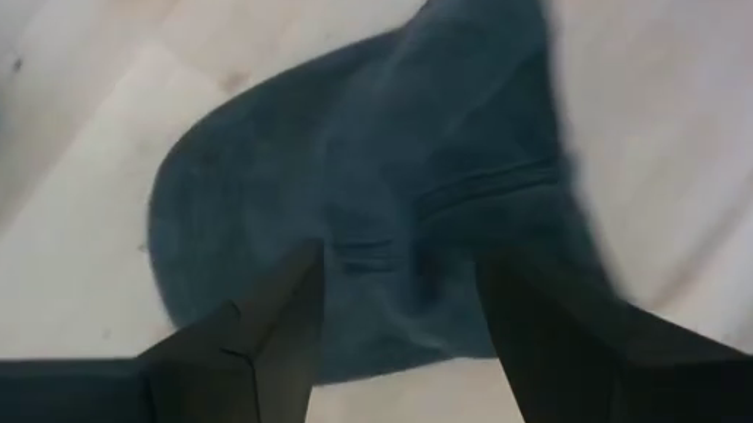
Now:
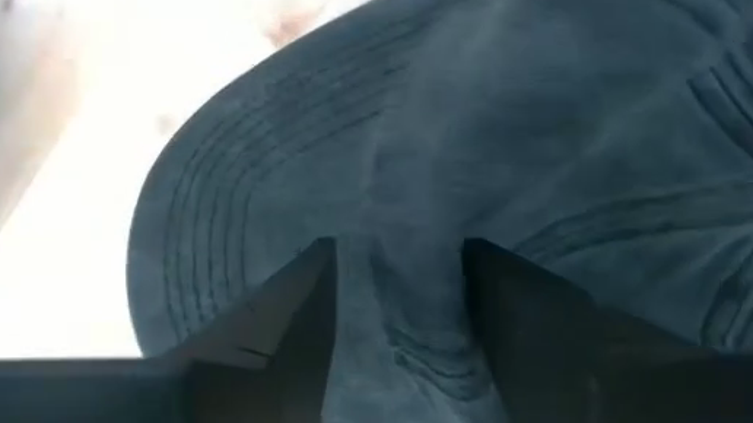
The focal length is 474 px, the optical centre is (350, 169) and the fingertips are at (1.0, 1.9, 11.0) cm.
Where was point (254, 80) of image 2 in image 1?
[234, 106]
